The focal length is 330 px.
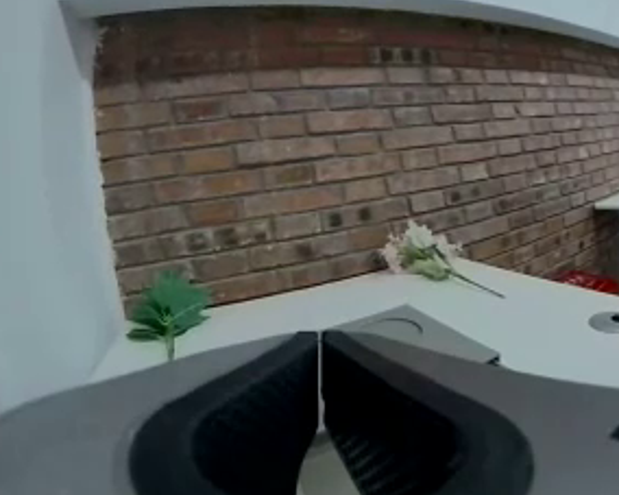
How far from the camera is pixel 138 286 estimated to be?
685 millimetres

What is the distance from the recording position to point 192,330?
624 mm

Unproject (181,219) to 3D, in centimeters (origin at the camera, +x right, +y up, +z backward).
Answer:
(-27.6, 5.5, -68.9)

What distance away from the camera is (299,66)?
0.70 m

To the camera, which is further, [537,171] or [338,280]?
[537,171]

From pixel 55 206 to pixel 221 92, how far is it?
41.6cm

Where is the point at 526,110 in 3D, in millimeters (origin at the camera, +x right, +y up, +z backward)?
(745, 437, -922)

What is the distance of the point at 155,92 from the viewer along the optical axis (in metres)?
0.63

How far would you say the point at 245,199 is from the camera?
72.0 centimetres

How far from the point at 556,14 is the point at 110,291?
4.925 feet

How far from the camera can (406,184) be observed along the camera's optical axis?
825 millimetres

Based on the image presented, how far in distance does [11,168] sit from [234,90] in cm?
47.2

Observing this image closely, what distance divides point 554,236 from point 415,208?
0.63 metres

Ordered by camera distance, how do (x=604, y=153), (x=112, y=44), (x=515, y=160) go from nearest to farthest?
(x=112, y=44) < (x=515, y=160) < (x=604, y=153)

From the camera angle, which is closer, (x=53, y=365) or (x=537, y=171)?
(x=53, y=365)

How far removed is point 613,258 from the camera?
1.18 m

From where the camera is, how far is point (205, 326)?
0.64 metres

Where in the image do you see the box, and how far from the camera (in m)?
(415, 330), 0.414 m
